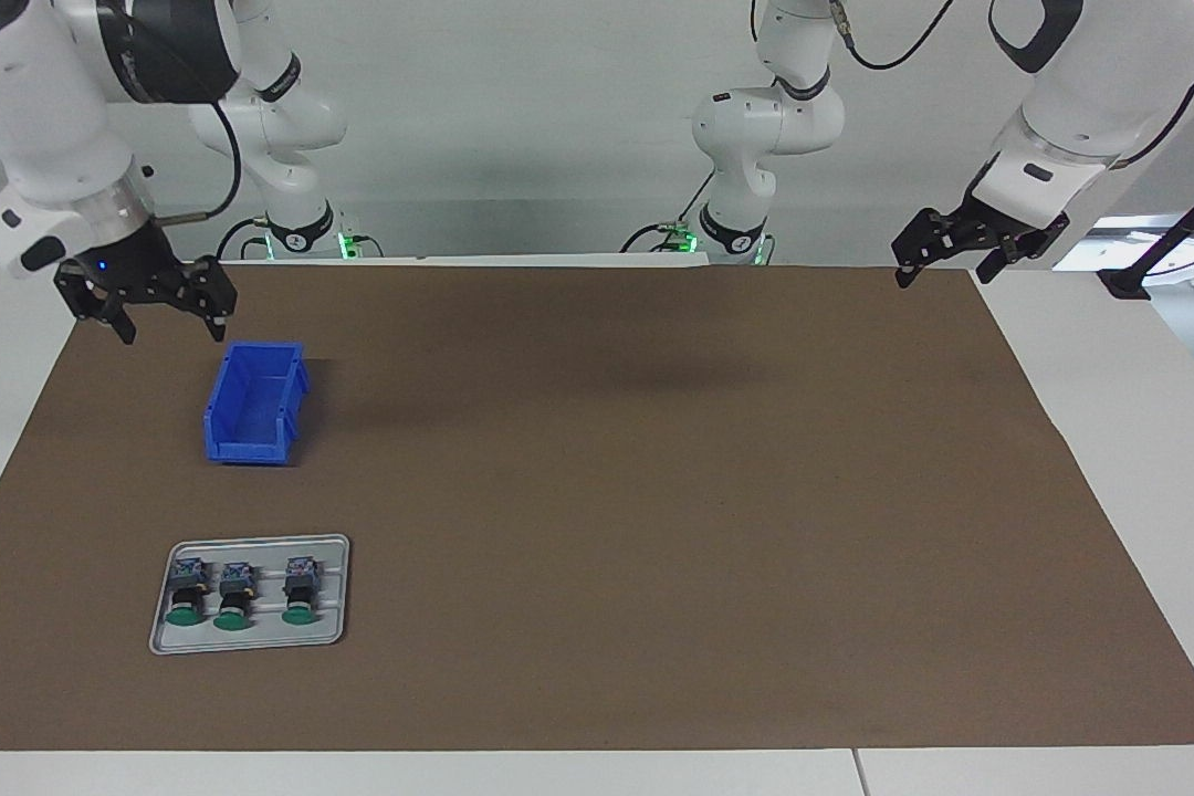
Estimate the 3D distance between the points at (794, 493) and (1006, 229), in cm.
45.7
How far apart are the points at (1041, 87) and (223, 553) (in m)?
1.005
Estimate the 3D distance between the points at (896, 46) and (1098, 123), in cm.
127.6
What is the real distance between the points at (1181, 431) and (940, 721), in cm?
69.2
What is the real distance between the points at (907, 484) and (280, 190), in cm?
111.9
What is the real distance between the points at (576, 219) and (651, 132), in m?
0.323
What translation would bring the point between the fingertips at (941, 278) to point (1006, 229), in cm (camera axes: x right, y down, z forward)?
-1.6, -2.4, -12.2
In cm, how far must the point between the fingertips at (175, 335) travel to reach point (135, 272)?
13.5
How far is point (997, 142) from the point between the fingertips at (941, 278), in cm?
19.9
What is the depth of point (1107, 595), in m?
0.908
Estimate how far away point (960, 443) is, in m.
1.042
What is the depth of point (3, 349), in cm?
110.8
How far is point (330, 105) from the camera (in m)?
1.091
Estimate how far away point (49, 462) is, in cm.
98.8
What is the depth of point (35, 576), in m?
0.890
